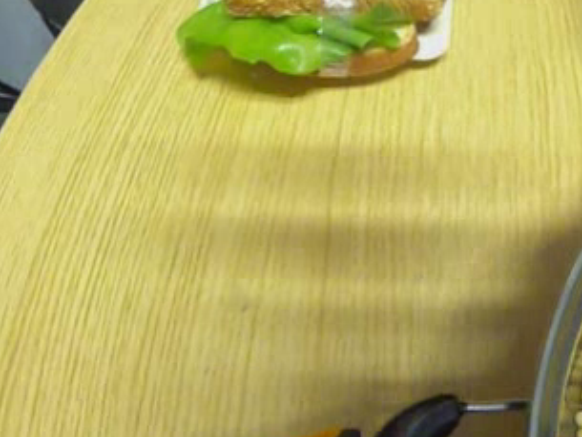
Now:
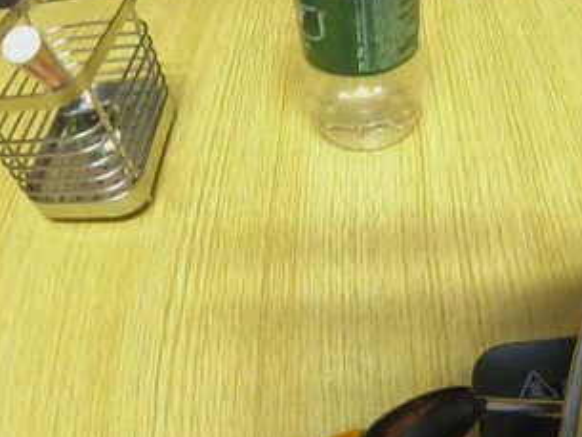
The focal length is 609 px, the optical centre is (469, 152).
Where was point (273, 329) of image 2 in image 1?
[239, 244]
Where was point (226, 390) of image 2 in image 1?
[176, 307]
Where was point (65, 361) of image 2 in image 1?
[18, 263]
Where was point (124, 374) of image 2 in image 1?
[74, 282]
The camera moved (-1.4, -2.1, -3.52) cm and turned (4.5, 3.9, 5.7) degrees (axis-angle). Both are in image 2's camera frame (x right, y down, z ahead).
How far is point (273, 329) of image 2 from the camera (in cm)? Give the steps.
Match in image 1: (239, 244)
Lens distortion: too large to triangulate
Estimated depth ~ 25.2 cm
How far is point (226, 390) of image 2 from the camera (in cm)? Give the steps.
Match in image 1: (176, 307)
Lens distortion: too large to triangulate
Estimated depth ~ 22.9 cm
